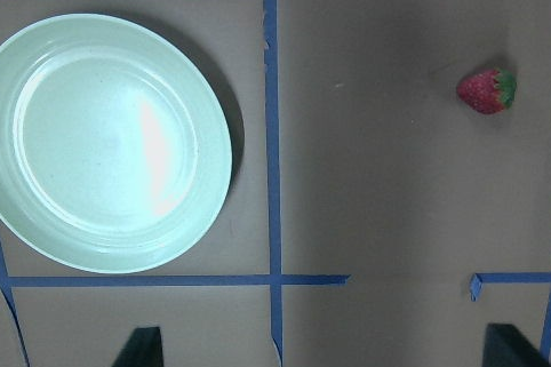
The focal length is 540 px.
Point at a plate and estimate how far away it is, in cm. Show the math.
Pixel: (100, 142)
Edges: (100, 15), (100, 271)
Size in the image = 271 - 15 = 256 px
True size: about 19.8 cm
Depth = focal length * true size / size in the image = 540 * 19.8 / 256 = 41.8 cm
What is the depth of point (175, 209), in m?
0.43
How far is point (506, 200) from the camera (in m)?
0.43
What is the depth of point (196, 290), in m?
0.47
